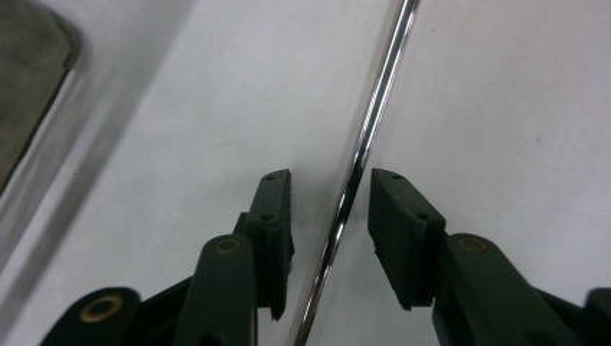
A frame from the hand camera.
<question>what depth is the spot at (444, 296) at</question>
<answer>about 68 mm</answer>
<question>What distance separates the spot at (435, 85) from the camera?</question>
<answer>about 114 mm</answer>
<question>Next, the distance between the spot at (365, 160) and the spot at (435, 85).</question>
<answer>about 38 mm</answer>
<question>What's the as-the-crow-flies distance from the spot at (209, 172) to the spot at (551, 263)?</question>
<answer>about 134 mm</answer>
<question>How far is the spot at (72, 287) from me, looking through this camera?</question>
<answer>about 114 mm</answer>
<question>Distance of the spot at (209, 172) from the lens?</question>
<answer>about 113 mm</answer>
